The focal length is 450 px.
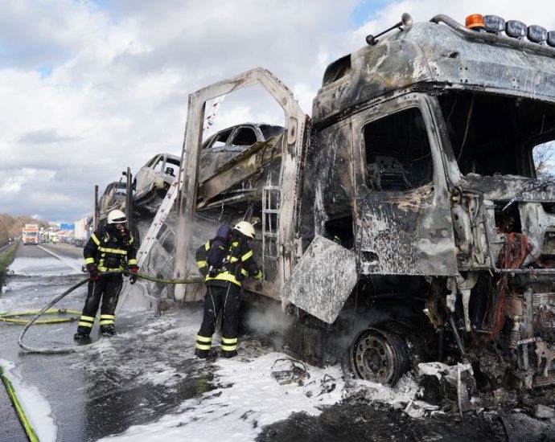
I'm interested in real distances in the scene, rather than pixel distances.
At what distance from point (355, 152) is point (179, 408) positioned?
2670mm

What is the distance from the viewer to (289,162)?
4535mm

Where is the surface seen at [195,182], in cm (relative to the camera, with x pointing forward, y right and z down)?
(597, -108, -50)

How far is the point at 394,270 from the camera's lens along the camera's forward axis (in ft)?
11.6

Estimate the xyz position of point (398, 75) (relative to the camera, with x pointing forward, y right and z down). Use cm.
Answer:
(371, 99, -120)

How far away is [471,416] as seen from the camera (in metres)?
3.31

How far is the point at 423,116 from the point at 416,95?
0.20 meters

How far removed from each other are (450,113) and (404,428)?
9.28 feet

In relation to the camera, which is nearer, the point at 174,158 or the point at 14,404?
the point at 14,404

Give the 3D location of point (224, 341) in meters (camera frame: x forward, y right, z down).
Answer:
(5.14, -0.60, 1.37)

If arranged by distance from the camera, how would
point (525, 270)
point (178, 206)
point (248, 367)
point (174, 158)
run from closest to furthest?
point (525, 270), point (248, 367), point (178, 206), point (174, 158)

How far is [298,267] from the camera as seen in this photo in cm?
421

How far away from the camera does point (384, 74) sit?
3.84 metres

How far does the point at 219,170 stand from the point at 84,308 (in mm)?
2807

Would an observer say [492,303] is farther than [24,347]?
No

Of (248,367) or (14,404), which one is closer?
(14,404)

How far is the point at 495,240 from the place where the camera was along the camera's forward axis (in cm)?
308

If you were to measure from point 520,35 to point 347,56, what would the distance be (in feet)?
4.90

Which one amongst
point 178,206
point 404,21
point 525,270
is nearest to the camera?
point 525,270

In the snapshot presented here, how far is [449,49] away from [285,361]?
3.34 meters

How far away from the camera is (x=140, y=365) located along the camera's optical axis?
16.4 feet

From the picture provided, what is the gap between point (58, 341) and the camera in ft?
20.5

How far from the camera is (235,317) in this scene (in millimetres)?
5184
